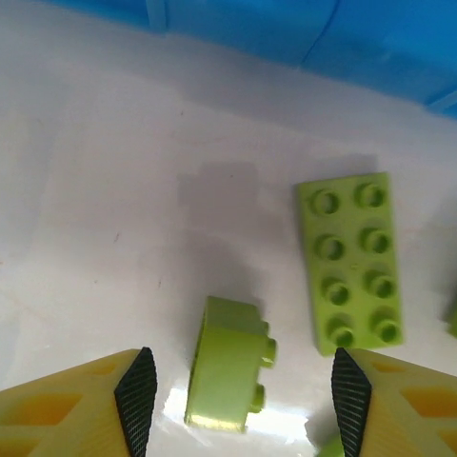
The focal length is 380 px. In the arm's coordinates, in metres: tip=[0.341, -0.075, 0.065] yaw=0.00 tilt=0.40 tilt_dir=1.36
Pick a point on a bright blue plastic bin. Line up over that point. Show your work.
Bright blue plastic bin: pixel (390, 38)
Going straight down, the gripper lands at: (238, 340)
Error right in the image ≈ 0.034 m
Error up in the image ≈ 0.078 m
Image right, in the arm's axes = (cos(yaw), sin(yaw)) = (cos(0.00), sin(0.00)) = (1.000, 0.000)
Image up, in the arm's axes = (-sin(yaw), cos(yaw)) = (0.000, 1.000)
Move = error right × image right + error up × image up = 0.034 × (1.000, 0.000) + 0.078 × (0.000, 1.000) = (0.034, 0.078) m
Target = tip + move = (0.341, -0.075) + (0.034, 0.078) = (0.375, 0.003) m
Distance to move = √(0.034² + 0.078²) = 0.085 m
Lined up already (within 0.02 m)? 0.085 ≥ 0.02, so no
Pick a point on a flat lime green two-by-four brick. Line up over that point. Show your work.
Flat lime green two-by-four brick: pixel (351, 263)
Going straight down, the gripper lands at: (238, 340)
Error right in the image ≈ 0.042 m
Error up in the image ≈ 0.019 m
Image right, in the arm's axes = (cos(yaw), sin(yaw)) = (cos(0.00), sin(0.00)) = (1.000, 0.000)
Image up, in the arm's axes = (-sin(yaw), cos(yaw)) = (0.000, 1.000)
Move = error right × image right + error up × image up = 0.042 × (1.000, 0.000) + 0.019 × (0.000, 1.000) = (0.042, 0.019) m
Target = tip + move = (0.341, -0.075) + (0.042, 0.019) = (0.383, -0.056) m
Distance to move = √(0.042² + 0.019²) = 0.046 m
Lined up already (within 0.02 m)? 0.046 ≥ 0.02, so no
